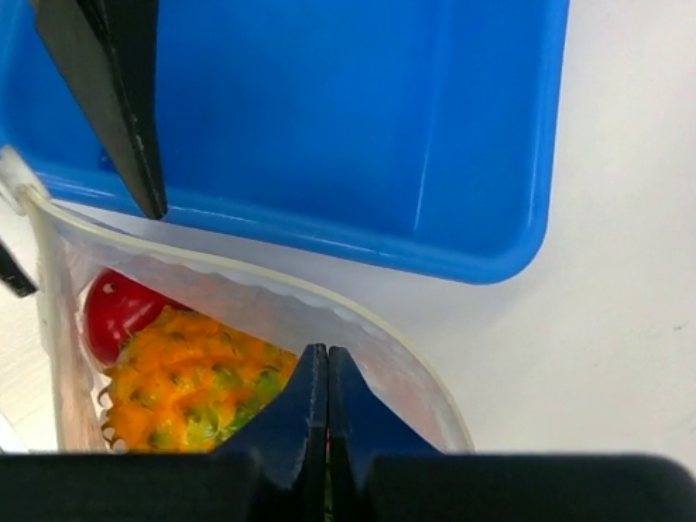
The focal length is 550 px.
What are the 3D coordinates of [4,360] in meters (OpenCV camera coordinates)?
(-0.225, 0.065, 0.351)

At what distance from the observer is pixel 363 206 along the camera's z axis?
1.399ft

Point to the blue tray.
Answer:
(300,82)

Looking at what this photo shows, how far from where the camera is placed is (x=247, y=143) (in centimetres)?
40.9

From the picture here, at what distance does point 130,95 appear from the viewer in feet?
0.459

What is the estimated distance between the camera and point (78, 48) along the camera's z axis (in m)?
0.140

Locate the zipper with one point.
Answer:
[218,261]

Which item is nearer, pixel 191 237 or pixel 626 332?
pixel 191 237

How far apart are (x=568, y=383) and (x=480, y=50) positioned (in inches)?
10.87

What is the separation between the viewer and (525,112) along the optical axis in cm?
34.5

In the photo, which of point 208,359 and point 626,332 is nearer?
point 208,359

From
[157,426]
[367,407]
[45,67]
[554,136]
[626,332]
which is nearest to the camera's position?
[367,407]

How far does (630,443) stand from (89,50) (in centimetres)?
50.3

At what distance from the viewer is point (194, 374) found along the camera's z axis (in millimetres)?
246

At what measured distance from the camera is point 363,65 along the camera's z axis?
442 mm

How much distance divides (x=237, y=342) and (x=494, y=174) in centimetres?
20.1

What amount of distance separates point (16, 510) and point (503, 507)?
2.9cm

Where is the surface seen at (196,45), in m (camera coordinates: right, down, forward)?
(-0.111, -0.158, 0.409)

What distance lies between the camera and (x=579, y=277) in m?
0.478
